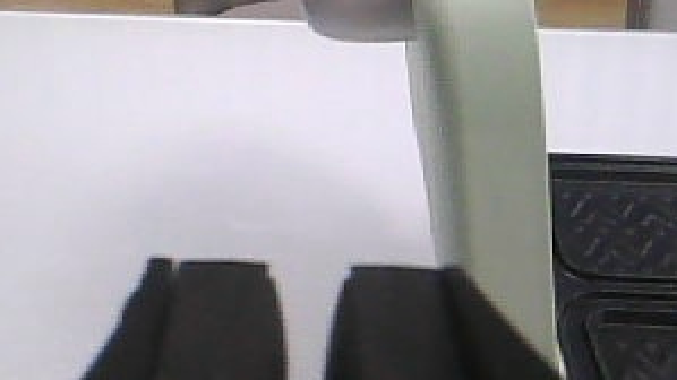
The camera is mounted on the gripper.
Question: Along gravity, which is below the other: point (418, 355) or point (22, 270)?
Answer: point (22, 270)

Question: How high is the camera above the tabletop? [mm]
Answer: around 346 mm

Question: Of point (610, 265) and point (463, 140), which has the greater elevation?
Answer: point (463, 140)

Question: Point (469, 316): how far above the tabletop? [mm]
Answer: around 283 mm

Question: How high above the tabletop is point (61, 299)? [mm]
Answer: around 0 mm

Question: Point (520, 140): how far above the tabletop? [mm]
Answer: around 200 mm

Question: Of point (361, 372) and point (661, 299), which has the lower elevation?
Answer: point (661, 299)

